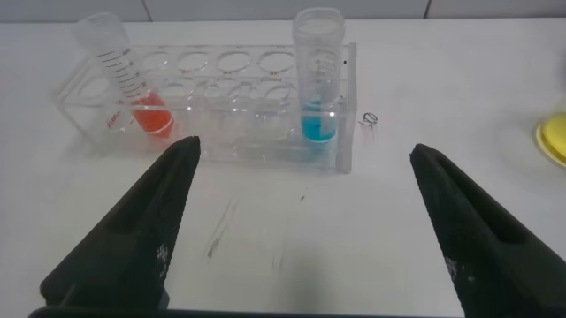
- is the camera less than 10 cm away from the spot at (x=298, y=153)
True or false?
= false
- Can you see whether the spot at (x=70, y=54) or the blue tube is farther from the camera?
= spot at (x=70, y=54)
- What's the z-distance of the spot at (x=561, y=201) from the camera, in cm? Just the number.
= 21
